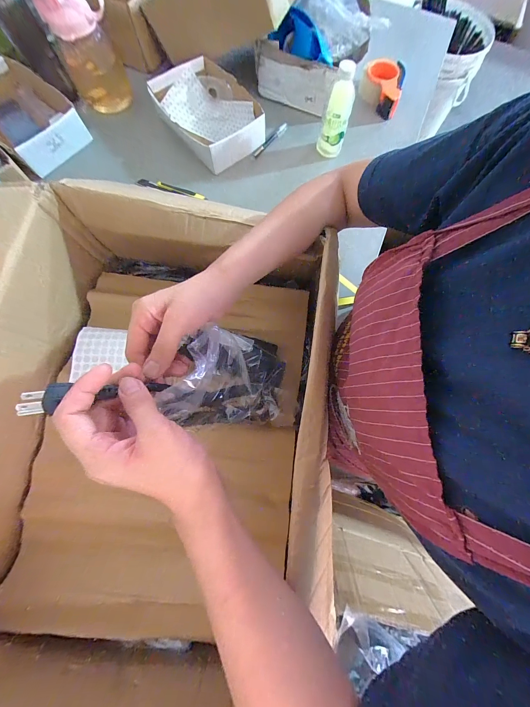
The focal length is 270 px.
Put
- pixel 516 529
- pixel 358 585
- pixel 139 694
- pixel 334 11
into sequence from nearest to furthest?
pixel 516 529
pixel 139 694
pixel 358 585
pixel 334 11

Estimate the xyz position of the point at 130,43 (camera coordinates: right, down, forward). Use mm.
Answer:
(-339, -790, 673)

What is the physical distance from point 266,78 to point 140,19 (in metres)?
0.33

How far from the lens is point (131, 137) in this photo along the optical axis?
0.65 metres

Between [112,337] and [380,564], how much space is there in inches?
23.14

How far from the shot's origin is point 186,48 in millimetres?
770

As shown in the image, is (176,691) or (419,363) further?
(176,691)

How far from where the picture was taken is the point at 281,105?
2.203ft

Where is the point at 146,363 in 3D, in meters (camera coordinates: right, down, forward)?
(-0.115, 0.009, 0.269)

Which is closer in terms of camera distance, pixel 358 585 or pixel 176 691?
pixel 176 691

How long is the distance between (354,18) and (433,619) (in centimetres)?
117.1

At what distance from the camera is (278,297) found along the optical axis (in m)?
0.44

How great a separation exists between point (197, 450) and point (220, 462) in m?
0.17

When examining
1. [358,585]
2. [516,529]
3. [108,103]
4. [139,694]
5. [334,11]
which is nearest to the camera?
[516,529]

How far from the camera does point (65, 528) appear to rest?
38.0cm

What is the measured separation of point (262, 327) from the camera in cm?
44.0

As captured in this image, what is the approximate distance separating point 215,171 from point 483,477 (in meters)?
0.73

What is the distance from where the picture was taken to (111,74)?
65.9cm

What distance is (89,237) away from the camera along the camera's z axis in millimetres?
441

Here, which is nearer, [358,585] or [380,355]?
[380,355]

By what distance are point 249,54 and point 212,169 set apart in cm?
27.3

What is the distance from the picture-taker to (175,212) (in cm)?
36.9

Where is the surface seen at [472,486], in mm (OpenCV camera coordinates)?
(129, 83, 163)
